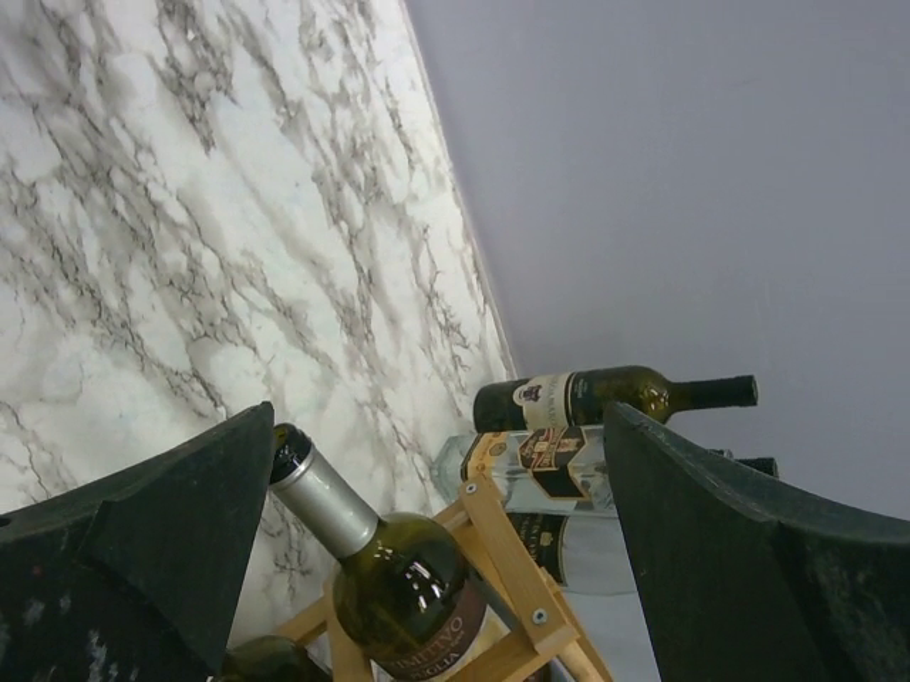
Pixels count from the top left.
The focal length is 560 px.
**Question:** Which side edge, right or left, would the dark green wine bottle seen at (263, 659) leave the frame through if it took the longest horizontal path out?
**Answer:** Right.

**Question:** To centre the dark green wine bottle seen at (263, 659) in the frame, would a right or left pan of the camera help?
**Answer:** Left.

